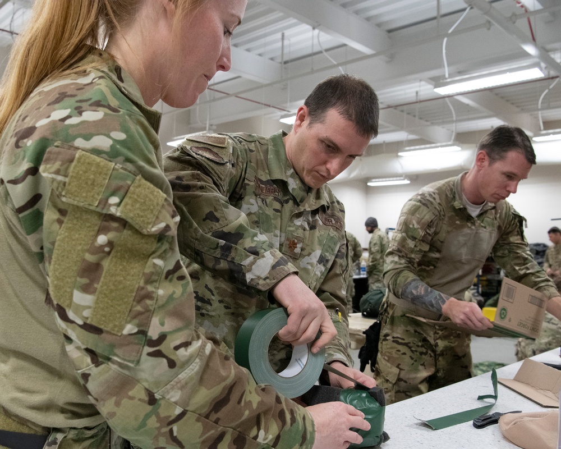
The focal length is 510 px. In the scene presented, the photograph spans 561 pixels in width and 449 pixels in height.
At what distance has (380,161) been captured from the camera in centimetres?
1348

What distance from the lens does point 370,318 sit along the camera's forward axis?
5695 millimetres

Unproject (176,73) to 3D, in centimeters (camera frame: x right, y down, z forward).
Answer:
(-16, -24, 81)

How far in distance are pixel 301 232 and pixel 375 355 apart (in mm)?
1616

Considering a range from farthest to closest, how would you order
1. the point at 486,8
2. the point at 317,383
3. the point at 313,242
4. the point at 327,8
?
the point at 327,8 > the point at 486,8 > the point at 313,242 > the point at 317,383

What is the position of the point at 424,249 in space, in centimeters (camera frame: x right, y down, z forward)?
(79, 14, 279)

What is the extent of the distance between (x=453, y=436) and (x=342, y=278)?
1.88 ft

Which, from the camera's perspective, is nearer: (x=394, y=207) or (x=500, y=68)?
(x=500, y=68)

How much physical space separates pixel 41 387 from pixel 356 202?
1530cm

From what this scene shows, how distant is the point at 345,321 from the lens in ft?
5.35

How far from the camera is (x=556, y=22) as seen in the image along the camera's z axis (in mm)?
6293

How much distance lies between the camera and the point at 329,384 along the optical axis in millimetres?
1380

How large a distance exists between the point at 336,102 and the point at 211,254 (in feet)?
2.75

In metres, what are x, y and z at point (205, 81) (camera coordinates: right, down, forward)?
(-0.13, -0.25, 0.89)

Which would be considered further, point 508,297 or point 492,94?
point 492,94

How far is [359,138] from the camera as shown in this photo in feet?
5.51

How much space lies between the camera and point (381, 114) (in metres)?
10.6

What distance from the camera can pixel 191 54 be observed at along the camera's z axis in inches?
31.5

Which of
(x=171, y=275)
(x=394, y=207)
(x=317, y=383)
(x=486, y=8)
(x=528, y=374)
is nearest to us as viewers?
(x=171, y=275)

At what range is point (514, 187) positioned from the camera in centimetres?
287

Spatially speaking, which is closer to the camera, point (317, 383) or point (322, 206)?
point (317, 383)

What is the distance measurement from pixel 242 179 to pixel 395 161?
12084mm

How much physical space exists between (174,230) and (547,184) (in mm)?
13433
